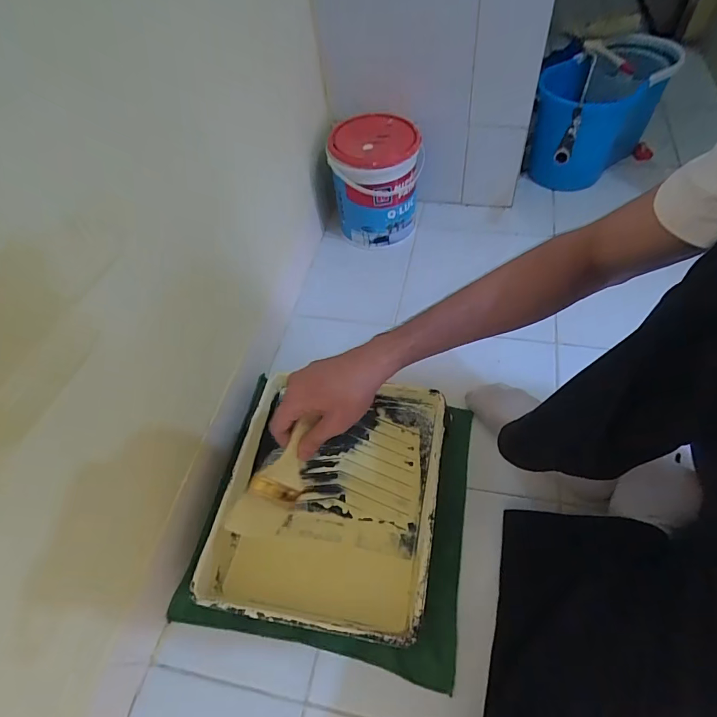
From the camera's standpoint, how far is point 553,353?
0.76 m

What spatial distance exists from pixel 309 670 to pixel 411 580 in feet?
0.54

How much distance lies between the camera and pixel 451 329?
1.392ft

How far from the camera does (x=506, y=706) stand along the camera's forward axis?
394 mm

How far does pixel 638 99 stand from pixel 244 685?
1.25 m

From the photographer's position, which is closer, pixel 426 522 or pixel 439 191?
pixel 426 522

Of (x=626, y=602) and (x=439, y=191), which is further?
(x=439, y=191)

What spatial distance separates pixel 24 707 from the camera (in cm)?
45.7

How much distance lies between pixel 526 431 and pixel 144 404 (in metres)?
0.51

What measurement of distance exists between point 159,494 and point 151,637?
18.6 cm

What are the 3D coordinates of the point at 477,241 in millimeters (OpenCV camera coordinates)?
(279, -269, 1010)

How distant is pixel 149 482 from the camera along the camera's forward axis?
0.63 meters

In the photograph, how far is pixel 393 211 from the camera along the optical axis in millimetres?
890

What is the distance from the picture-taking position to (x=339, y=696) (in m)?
0.49

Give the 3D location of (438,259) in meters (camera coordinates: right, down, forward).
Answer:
(0.196, -0.238, 1.056)

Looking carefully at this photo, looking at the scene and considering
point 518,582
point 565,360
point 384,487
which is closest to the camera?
point 518,582

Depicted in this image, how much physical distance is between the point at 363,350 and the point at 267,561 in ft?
1.11

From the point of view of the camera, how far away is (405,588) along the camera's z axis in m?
0.54

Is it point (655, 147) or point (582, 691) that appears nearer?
point (582, 691)

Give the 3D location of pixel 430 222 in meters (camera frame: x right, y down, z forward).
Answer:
(0.172, -0.318, 1.035)

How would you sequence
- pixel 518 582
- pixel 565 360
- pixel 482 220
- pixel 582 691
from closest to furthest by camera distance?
1. pixel 582 691
2. pixel 518 582
3. pixel 565 360
4. pixel 482 220

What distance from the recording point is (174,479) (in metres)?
0.64

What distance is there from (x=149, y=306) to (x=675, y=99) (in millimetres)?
1294
